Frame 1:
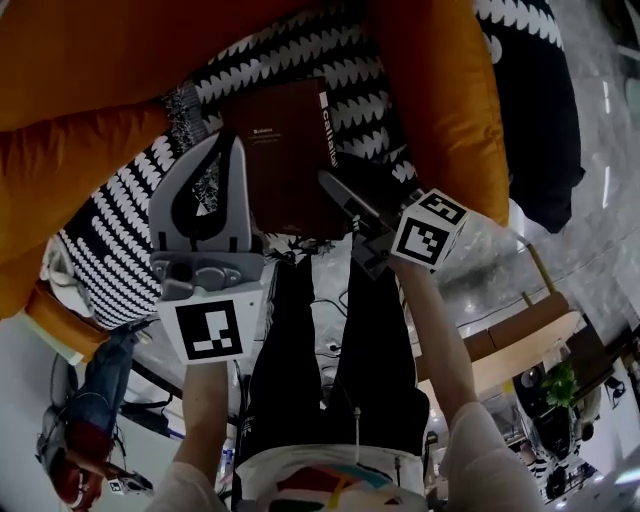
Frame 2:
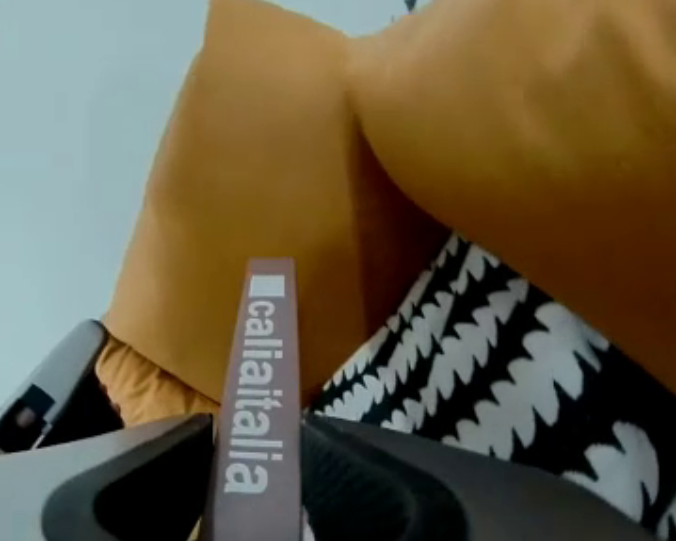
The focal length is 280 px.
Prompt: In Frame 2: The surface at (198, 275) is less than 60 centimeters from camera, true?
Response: yes

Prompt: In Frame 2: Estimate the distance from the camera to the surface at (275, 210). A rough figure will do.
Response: 27 centimeters

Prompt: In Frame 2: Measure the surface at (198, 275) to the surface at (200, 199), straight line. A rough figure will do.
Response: 8 centimeters

